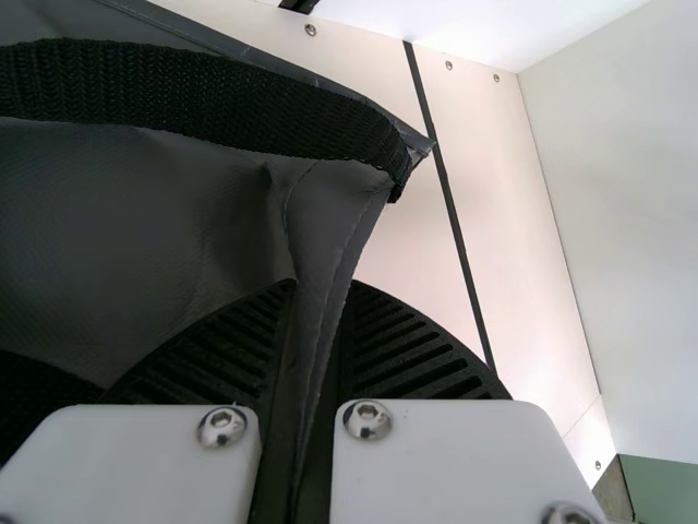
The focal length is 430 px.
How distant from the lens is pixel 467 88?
0.642m

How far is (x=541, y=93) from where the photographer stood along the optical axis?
74.0cm

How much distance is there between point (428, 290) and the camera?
0.493 meters

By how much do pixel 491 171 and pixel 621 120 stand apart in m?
0.228

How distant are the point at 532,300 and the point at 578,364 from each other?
0.159 metres

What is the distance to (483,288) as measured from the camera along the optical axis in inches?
22.28

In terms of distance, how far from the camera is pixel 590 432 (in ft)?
2.212

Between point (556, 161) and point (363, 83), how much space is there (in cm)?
41.9

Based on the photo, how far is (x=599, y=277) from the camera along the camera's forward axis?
70.2cm

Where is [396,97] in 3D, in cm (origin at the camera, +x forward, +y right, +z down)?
(52.8, 5.9, -19.6)

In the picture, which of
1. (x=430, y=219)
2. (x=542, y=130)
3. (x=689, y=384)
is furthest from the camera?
(x=542, y=130)

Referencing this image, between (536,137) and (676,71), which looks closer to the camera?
(676,71)

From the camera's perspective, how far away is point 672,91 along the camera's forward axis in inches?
23.91

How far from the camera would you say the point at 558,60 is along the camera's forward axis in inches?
28.12

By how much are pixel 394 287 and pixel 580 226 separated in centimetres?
43.7

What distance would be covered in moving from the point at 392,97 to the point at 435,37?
0.424ft

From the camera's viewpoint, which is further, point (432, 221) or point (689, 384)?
point (689, 384)

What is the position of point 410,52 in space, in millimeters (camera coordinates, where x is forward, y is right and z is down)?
(566, 82, -270)

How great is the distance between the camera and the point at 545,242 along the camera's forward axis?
708 mm

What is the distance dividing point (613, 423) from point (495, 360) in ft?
1.086

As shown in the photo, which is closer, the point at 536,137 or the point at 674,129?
the point at 674,129

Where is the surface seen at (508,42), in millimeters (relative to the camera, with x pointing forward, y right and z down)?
(640, 242, -323)

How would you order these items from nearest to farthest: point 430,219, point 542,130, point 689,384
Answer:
1. point 430,219
2. point 689,384
3. point 542,130
